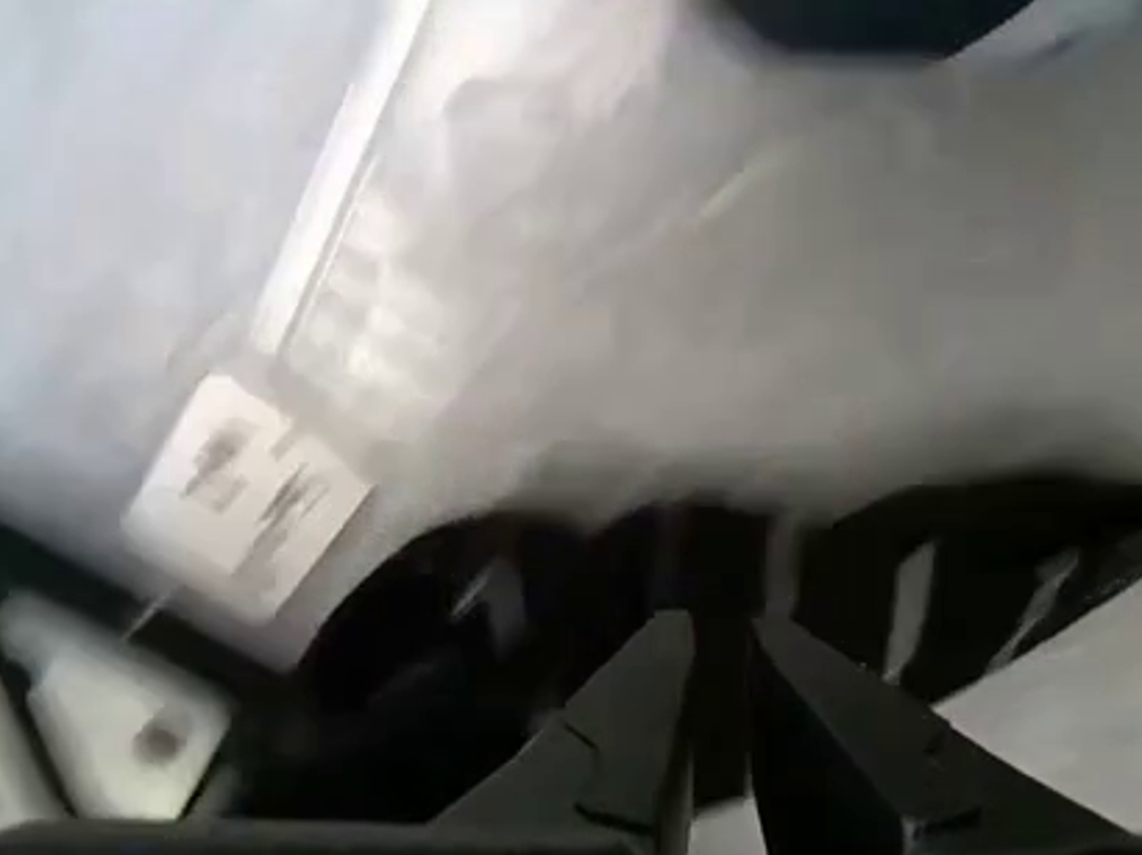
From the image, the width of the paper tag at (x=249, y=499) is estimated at 3 centimeters.
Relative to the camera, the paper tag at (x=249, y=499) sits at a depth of 16 centimeters.
